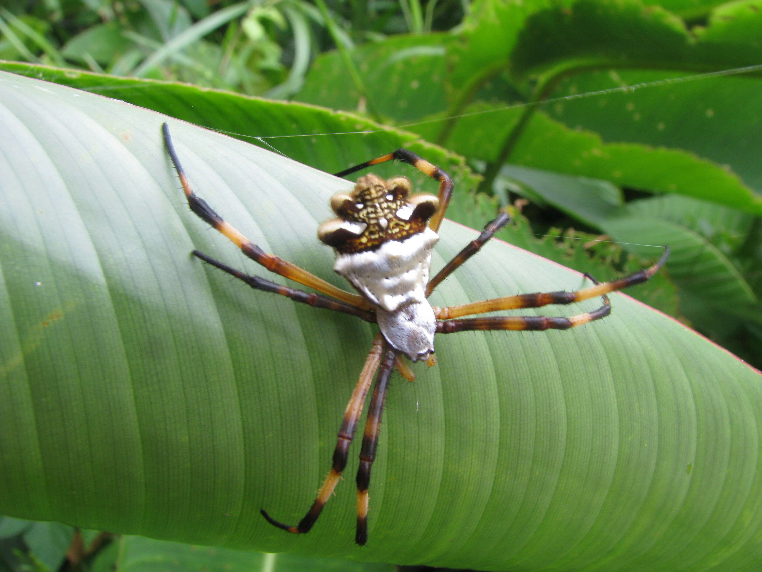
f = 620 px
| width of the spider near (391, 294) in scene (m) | 0.05 |
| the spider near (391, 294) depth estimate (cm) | 7 |
